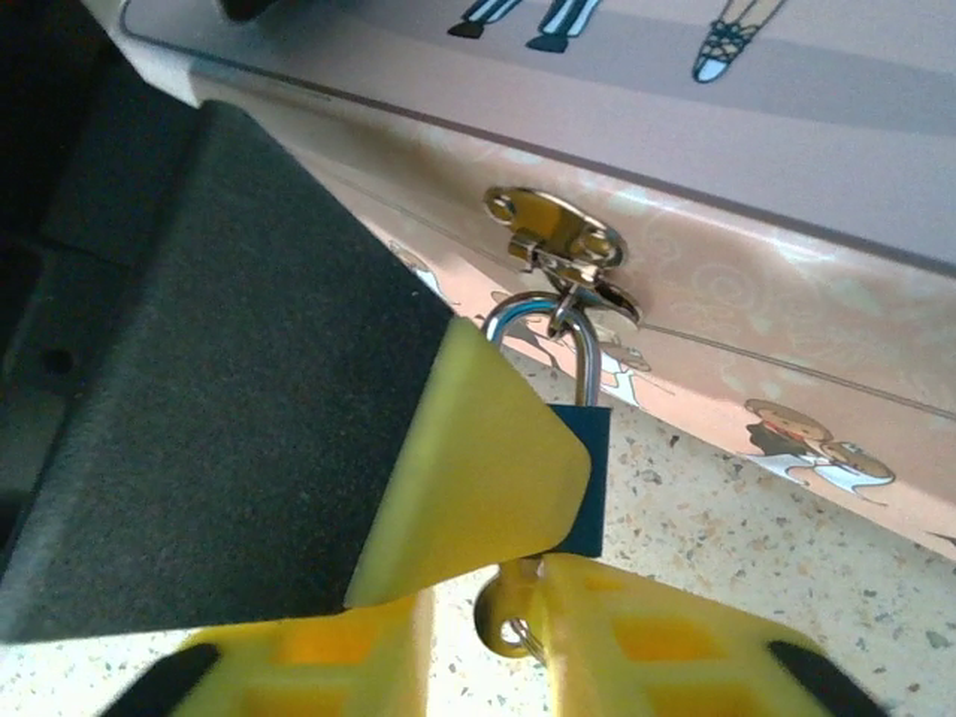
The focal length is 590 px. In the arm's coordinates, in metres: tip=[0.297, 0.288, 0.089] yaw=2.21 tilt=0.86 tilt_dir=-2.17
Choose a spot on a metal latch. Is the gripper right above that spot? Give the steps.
Metal latch: at (559, 239)
Going straight down, the gripper lands at: (488, 581)
Gap right in the image: about 0.019 m
Gap up in the image: about 0.046 m
Image right, in the arm's axes = (cos(yaw), sin(yaw)) = (cos(2.21), sin(2.21)) = (-0.597, 0.803)
Image up, in the arm's axes = (-sin(yaw), cos(yaw)) = (-0.803, -0.597)
Move = gap right * image right + gap up * image up = 0.019 * (-0.597, 0.803) + 0.046 * (-0.803, -0.597) = (-0.048, -0.012) m
New position = tip + move = (0.297, 0.288) + (-0.048, -0.012) = (0.249, 0.276) m
Length of the move = sqrt((-0.048)^2 + (-0.012)^2) = 0.049 m
Lined up (within 0.02 m)? 0.049 >= 0.02, so no
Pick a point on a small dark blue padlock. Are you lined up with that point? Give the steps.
Small dark blue padlock: at (589, 421)
Going straight down, the gripper lands at: (488, 581)
Gap right in the image: about 0.018 m
Gap up in the image: about 0.024 m
Image right, in the arm's axes = (cos(yaw), sin(yaw)) = (cos(2.21), sin(2.21)) = (-0.597, 0.803)
Image up, in the arm's axes = (-sin(yaw), cos(yaw)) = (-0.803, -0.597)
Move = gap right * image right + gap up * image up = 0.018 * (-0.597, 0.803) + 0.024 * (-0.803, -0.597) = (-0.030, 0.000) m
New position = tip + move = (0.297, 0.288) + (-0.030, 0.000) = (0.267, 0.288) m
Length of the move = sqrt((-0.030)^2 + 0.000^2) = 0.030 m
Lined up (within 0.02 m)? 0.030 >= 0.02, so no
